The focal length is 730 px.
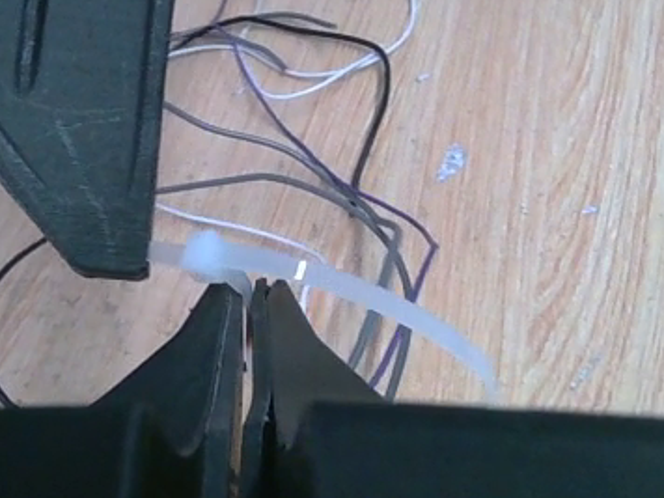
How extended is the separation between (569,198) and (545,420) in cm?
24.3

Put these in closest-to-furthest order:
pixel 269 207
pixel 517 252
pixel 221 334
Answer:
pixel 221 334 → pixel 517 252 → pixel 269 207

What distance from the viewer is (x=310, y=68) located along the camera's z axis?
1.083 ft

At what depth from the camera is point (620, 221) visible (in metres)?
0.26

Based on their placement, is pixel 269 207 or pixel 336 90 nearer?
pixel 269 207

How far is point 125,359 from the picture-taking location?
10.86 inches

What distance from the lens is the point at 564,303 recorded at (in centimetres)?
24.8

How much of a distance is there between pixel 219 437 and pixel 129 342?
22.0 cm

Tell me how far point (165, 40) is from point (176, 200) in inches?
7.48

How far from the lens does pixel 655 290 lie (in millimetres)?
243

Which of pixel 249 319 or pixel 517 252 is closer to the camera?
pixel 249 319

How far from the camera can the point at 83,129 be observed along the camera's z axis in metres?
0.12

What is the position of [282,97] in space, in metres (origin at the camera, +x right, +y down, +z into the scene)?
(-0.022, -0.068, 0.324)

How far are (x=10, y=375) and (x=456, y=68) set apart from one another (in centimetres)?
22.3

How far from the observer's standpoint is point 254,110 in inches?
12.79

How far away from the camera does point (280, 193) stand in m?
0.30

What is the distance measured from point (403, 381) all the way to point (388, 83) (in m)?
0.13

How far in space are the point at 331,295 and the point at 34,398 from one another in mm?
122

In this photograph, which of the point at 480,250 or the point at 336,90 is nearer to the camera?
the point at 480,250

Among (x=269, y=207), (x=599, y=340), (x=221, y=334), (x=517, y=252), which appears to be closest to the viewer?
(x=221, y=334)

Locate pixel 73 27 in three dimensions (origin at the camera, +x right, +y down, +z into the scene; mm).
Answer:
(-45, -39, 121)

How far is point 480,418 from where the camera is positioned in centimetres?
3.6

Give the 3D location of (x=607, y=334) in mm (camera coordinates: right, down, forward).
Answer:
(85, 26, 240)
